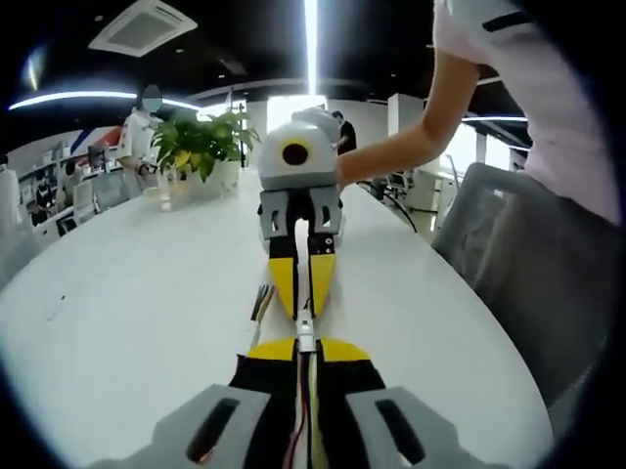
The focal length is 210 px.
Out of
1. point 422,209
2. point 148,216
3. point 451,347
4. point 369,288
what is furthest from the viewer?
point 422,209

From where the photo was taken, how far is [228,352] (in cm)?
13.3

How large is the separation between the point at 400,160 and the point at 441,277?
7.79 inches

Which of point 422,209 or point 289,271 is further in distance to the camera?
point 422,209

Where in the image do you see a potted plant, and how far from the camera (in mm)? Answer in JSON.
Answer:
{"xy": [201, 147], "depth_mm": 498}

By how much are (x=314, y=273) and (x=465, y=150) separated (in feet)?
19.07

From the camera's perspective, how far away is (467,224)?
249 mm

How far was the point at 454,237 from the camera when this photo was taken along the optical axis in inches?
10.62

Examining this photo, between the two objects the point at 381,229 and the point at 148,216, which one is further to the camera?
the point at 148,216

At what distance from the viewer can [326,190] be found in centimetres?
20.6

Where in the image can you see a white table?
[136, 293]

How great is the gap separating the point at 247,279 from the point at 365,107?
5.63m

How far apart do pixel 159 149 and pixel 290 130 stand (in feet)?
2.04

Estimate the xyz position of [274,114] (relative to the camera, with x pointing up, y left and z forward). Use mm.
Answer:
(3300, 996, 4570)

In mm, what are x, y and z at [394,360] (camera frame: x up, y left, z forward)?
(-90, -62, 129)

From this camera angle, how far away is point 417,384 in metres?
0.10

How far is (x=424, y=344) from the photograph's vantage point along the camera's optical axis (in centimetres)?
13.8

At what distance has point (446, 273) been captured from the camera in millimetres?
234

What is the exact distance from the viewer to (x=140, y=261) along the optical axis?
0.24 metres
